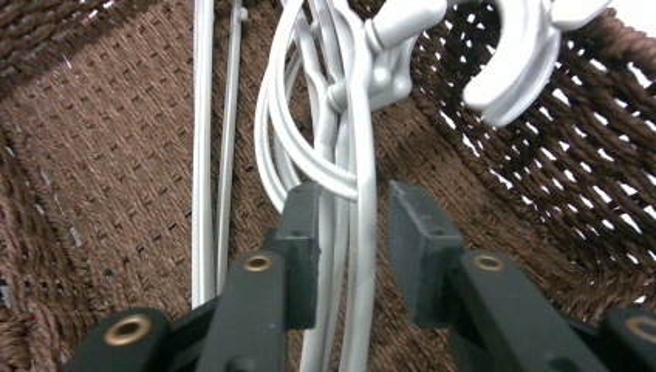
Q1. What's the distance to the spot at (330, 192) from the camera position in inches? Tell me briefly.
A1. Maybe 5.3 inches.

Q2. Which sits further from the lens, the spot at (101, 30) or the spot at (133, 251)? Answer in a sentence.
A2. The farther one is the spot at (101, 30).

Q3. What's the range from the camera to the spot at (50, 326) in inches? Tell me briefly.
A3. 6.5 inches, roughly.

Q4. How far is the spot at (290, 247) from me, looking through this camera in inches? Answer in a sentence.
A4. It's about 3.1 inches away.

